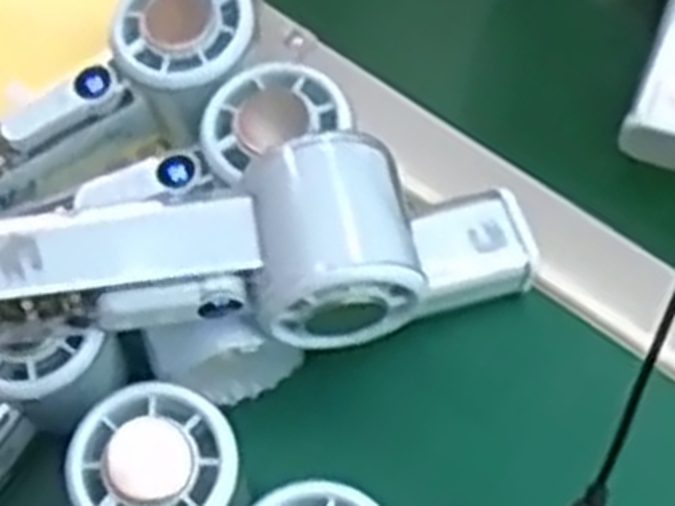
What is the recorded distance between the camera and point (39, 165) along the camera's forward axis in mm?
497

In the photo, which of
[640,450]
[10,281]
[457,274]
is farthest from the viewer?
[640,450]

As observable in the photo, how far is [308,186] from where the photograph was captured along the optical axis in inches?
16.49

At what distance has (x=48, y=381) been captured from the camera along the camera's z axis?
42.8cm

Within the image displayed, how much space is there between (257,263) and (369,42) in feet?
1.969

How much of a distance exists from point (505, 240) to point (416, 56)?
529 mm

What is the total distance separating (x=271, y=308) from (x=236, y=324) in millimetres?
31

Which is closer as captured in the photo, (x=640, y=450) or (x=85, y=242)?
(x=85, y=242)

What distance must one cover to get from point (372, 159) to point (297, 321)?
0.202 ft

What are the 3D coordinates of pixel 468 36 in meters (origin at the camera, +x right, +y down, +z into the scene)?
(0.097, -0.161, 0.948)

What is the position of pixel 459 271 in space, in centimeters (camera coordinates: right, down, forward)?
(4.6, 0.7, 47.4)

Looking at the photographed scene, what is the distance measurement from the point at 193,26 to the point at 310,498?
0.198 meters

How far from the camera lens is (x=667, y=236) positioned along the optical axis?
33.48 inches

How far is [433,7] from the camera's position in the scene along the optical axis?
96.1 cm

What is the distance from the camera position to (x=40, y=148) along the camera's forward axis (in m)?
0.494

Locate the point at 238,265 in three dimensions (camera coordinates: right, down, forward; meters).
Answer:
(-0.033, 0.004, 0.415)

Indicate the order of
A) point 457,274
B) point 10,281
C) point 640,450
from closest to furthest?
point 10,281, point 457,274, point 640,450

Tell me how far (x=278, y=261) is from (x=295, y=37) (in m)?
0.188

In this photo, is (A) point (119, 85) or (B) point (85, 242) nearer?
(B) point (85, 242)

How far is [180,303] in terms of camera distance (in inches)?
16.39

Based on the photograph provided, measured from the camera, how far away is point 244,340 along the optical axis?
0.438 meters

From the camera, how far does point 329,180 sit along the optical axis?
418 mm

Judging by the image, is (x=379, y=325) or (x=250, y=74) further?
(x=250, y=74)
